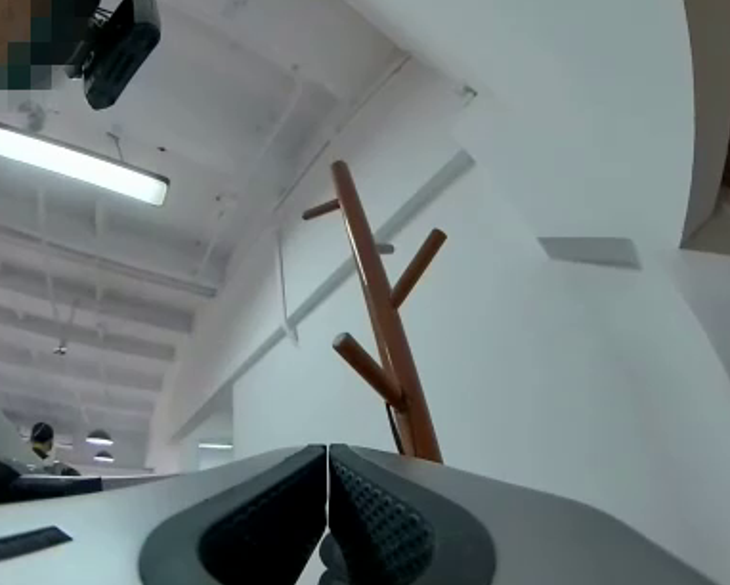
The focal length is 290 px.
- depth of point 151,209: 2.08 meters
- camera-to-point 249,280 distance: 2.21 meters
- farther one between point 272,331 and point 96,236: Point 96,236
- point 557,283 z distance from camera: 0.69 meters
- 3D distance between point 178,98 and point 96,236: 1.65 meters
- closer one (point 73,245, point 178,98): Point 178,98
